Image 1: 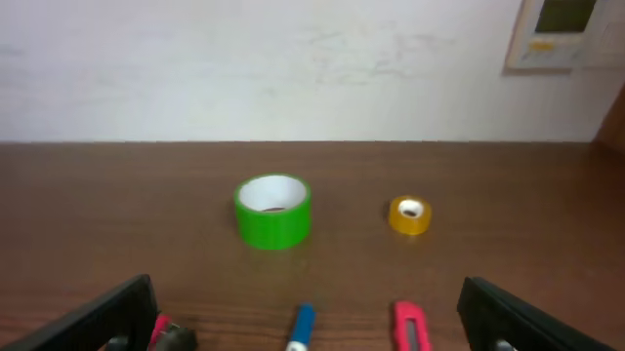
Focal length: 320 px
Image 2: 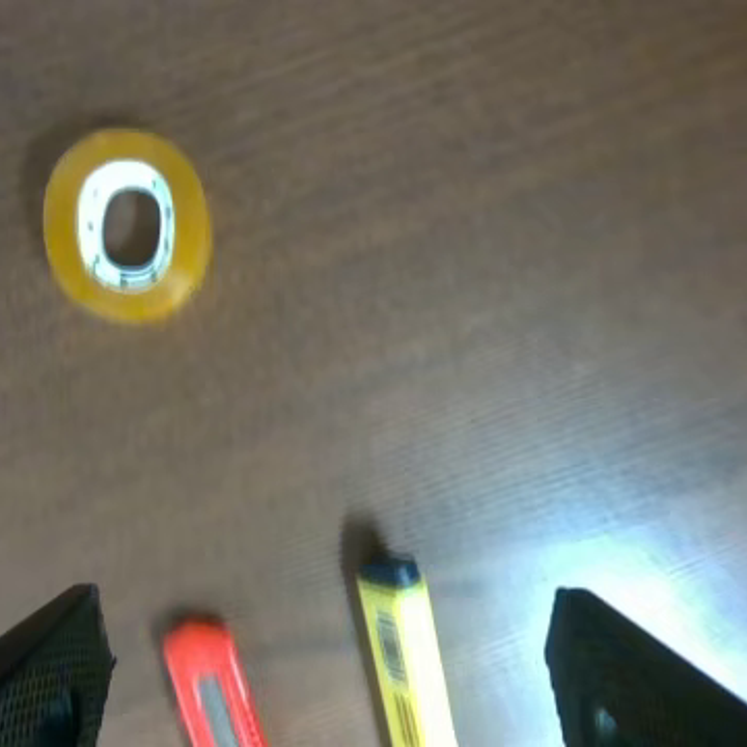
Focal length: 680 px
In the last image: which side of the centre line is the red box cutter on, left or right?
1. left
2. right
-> 1
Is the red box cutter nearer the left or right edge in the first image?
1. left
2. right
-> 2
